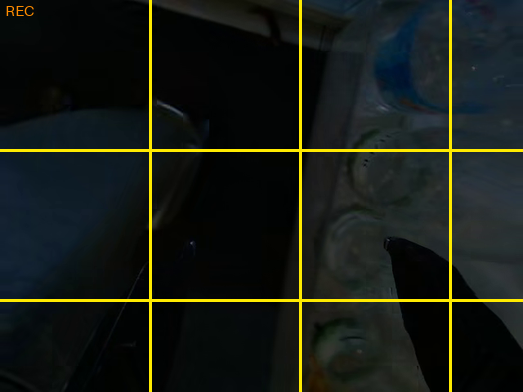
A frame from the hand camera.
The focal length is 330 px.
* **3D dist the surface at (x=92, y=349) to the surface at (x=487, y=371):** 0.078 m
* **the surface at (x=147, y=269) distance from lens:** 0.087 m
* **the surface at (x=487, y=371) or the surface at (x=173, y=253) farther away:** the surface at (x=173, y=253)
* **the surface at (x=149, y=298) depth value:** 0.077 m
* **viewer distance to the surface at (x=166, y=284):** 0.085 m
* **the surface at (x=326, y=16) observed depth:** 0.538 m
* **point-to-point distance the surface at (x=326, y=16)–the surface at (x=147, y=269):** 0.561 m
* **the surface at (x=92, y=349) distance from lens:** 0.065 m
